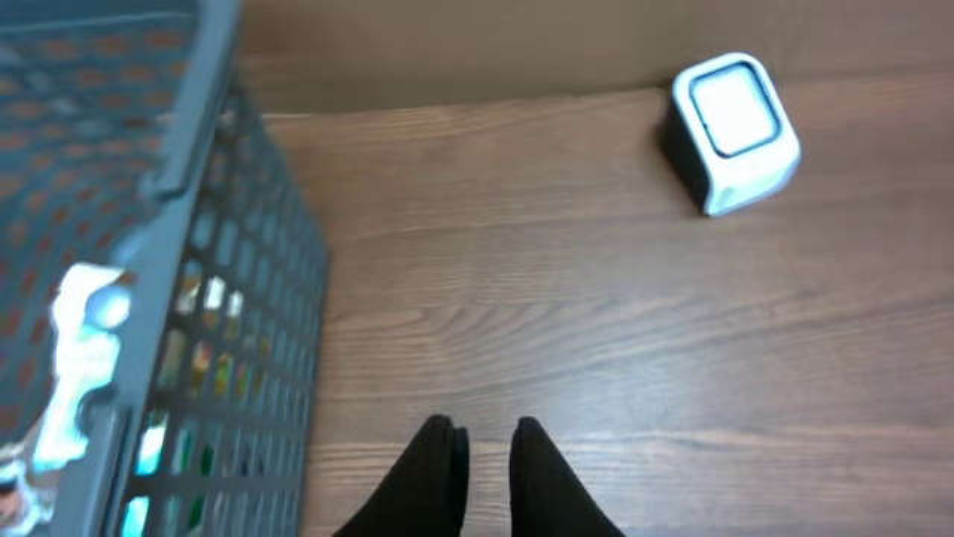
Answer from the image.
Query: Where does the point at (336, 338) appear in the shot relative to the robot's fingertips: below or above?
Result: above
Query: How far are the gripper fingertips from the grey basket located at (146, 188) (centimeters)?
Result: 19.7 centimeters
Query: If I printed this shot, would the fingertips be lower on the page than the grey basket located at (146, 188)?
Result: yes
